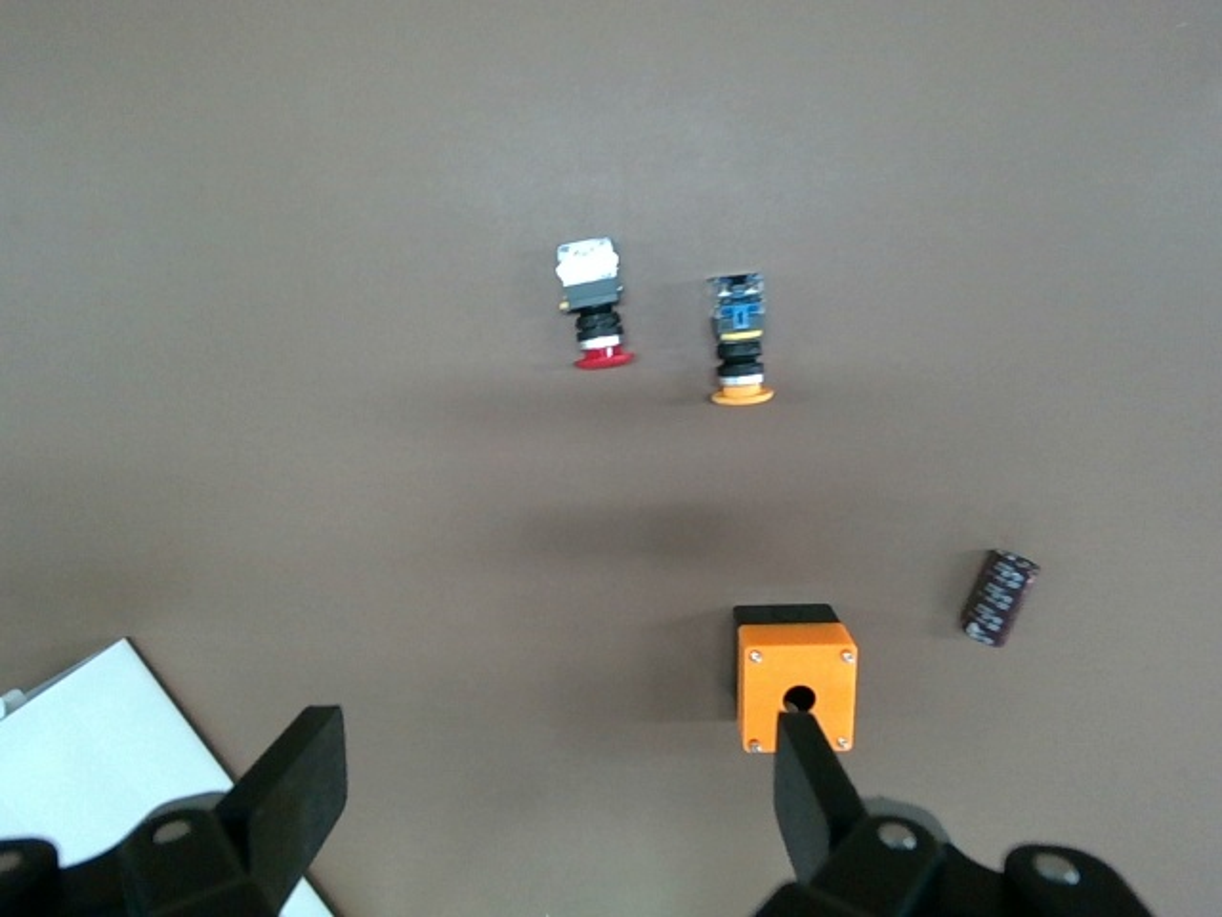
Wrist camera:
### When shrinking the frame from the right edge only, which survives the crop longest, the black cylinder @ (997, 598) or the yellow-capped button @ (736, 342)?
(A) the yellow-capped button
(B) the black cylinder
(A)

### If this photo were flipped upside down, would the black cylinder @ (997, 598) appear above the yellow-capped button @ (736, 342)?
(A) no
(B) yes
(B)

### Printed on a clear overhead transparency and flipped over, which side of the black cylinder @ (997, 598) would the yellow-capped button @ (736, 342) show up on, left or right?
(A) right
(B) left
(A)

### To push the orange box @ (795, 671) off the farther of the photo's left and right edges, which side of it do I poke, right or left?
(A) right
(B) left
(A)

